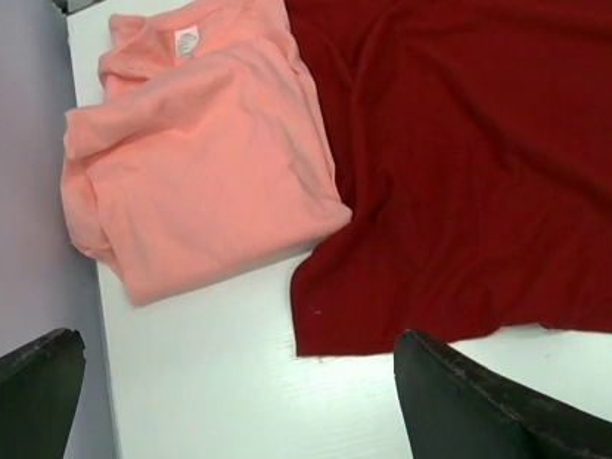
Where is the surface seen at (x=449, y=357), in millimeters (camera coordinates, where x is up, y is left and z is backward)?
(-25, -28, -113)

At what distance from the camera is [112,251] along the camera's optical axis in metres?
0.52

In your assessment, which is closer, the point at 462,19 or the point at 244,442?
the point at 244,442

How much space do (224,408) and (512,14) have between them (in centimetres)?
41.3

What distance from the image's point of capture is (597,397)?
1.397 ft

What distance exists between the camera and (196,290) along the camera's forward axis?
0.51 metres

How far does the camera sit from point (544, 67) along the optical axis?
495 mm

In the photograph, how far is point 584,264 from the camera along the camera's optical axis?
0.45 m

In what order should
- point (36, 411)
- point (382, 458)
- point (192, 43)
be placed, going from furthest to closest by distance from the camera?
point (192, 43) > point (382, 458) > point (36, 411)

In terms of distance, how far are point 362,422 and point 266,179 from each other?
0.21 meters

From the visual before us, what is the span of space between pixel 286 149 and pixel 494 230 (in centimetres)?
18.0

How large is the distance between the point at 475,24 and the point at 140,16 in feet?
1.01

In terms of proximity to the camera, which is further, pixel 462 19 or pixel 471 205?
pixel 462 19

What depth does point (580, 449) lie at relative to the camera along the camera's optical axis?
0.07m

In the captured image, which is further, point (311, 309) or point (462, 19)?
point (462, 19)

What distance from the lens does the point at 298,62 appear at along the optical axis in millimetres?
537

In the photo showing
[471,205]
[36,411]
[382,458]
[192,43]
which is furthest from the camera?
[192,43]

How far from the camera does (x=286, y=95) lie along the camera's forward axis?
1.675 feet

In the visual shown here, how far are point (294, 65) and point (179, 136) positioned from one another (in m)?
0.12

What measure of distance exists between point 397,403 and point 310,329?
0.09 metres

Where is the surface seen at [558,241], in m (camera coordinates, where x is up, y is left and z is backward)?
(-0.010, -0.191, -0.456)

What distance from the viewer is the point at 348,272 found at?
486mm

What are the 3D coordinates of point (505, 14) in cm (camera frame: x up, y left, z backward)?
(18.2, -16.7, -51.4)
